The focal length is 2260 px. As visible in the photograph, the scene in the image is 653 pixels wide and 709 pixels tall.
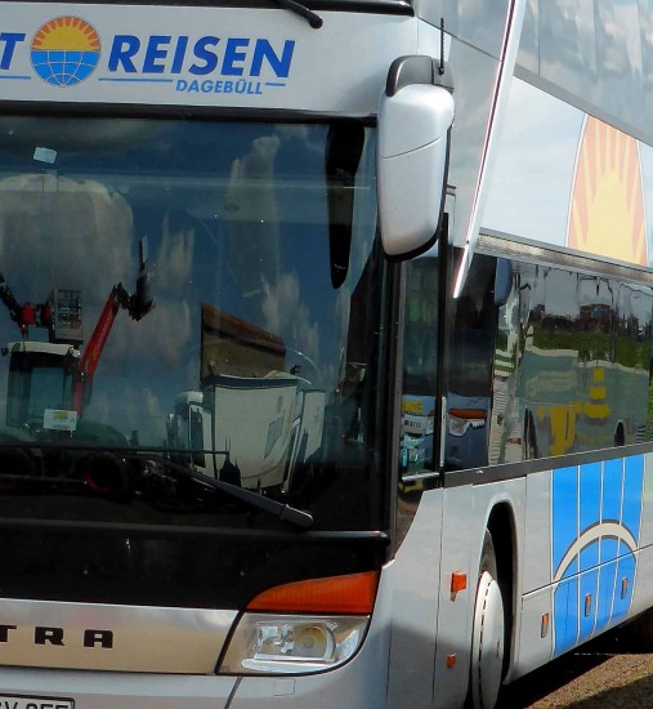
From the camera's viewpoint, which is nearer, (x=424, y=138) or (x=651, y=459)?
(x=424, y=138)

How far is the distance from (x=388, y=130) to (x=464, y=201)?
176 centimetres

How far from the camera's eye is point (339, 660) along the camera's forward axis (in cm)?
813

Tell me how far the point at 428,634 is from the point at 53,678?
161 cm

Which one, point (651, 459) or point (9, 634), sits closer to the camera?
point (9, 634)

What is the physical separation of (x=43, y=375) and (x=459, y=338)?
6.78 feet

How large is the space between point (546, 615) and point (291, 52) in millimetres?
4183

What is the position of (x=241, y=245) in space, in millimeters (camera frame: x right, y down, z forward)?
(-305, -391, 8134)

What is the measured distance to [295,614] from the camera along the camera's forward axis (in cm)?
808

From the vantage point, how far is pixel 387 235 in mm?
7689

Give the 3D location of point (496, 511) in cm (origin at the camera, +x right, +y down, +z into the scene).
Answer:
(77, 71, 1034)

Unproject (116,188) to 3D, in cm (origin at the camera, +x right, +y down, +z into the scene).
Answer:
(-76, -60, 819)

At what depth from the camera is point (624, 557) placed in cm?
1352

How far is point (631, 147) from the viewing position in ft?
43.1

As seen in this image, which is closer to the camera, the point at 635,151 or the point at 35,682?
the point at 35,682

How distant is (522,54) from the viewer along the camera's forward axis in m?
10.5

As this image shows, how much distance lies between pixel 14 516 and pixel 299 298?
129 cm

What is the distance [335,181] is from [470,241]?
1504 millimetres

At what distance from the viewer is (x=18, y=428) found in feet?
26.6

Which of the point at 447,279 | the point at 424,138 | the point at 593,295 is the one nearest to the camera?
the point at 424,138

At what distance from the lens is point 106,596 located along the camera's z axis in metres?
8.08

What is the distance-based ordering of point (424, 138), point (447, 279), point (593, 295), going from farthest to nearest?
point (593, 295), point (447, 279), point (424, 138)

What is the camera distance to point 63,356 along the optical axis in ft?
26.6
